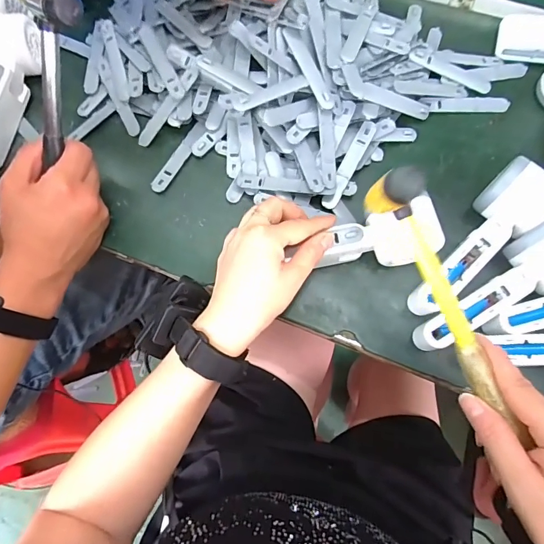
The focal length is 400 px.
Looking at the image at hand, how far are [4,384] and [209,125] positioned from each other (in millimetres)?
308

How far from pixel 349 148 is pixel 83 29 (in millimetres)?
359

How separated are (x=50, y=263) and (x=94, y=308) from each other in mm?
231

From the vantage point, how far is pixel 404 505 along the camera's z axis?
0.438 meters

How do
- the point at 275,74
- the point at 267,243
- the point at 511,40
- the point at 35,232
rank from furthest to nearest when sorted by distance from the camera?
1. the point at 511,40
2. the point at 275,74
3. the point at 35,232
4. the point at 267,243

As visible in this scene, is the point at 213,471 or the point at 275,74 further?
the point at 213,471

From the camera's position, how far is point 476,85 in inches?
17.00

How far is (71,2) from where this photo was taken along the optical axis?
28.1 cm

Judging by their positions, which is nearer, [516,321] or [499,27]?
[516,321]

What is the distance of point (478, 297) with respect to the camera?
328 millimetres

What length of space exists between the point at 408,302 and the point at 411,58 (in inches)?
10.20

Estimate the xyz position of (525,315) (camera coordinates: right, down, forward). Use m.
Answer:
(0.206, 0.036, 0.327)

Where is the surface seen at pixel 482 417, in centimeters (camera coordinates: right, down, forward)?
(13.8, 9.5, 26.3)

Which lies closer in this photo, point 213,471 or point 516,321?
point 516,321

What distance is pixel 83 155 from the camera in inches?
13.99

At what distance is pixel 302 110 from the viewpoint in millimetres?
388

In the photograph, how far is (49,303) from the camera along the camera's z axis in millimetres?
367

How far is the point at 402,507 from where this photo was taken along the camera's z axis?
43.8 centimetres

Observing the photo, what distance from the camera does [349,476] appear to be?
1.442 feet

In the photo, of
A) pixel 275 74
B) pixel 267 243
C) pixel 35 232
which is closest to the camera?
pixel 267 243

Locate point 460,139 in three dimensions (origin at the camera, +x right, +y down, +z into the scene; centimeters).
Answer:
(19.7, -13.8, 41.9)

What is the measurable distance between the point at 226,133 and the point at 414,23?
24.7cm

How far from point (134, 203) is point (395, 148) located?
27.5cm
